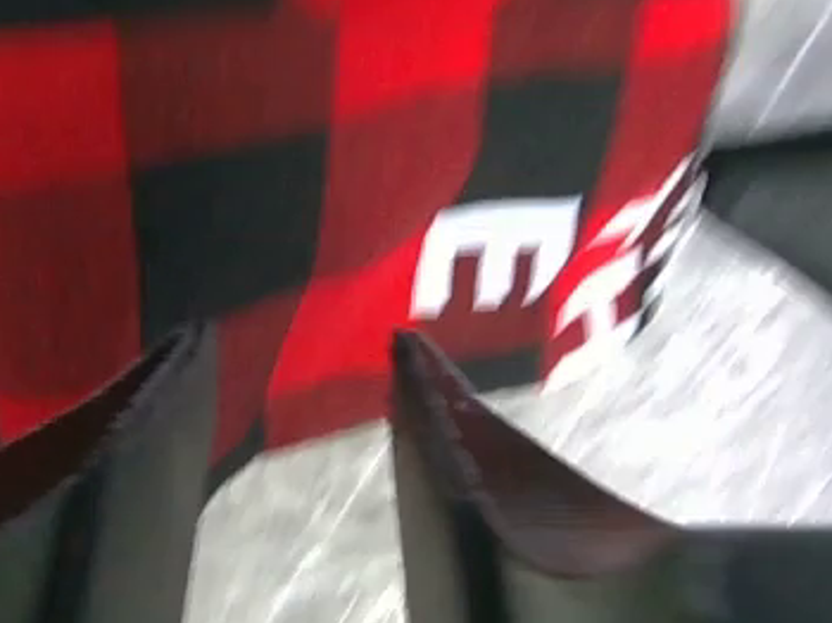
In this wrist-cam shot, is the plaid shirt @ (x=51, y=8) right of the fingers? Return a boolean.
False
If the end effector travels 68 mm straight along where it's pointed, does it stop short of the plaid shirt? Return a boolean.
False
